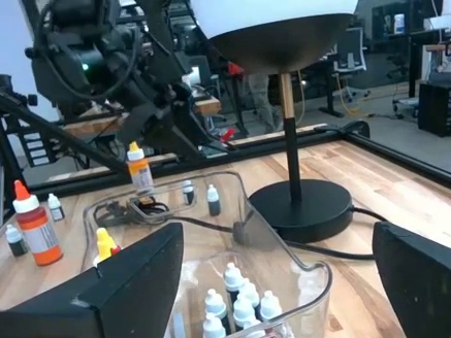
Q1. What is the true length of the orange bottle at (34, 223), not its size in pixels?
A1. ~12.0 centimetres

Q2. Could you tell me how far apart the orange bottle at (34, 223) and the yellow bottle at (137, 163) really are?
A2. ~19.7 centimetres

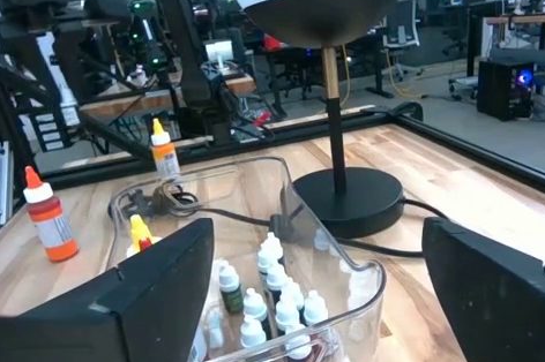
Q3. What is the true length of the orange-capped bottle at (45, 206), not its size in pixels?
A3. ~12.0 centimetres

Q4. Could you tell me how far apart the orange-capped bottle at (45, 206) and the yellow bottle at (163, 148) really are?
A4. ~19.6 centimetres

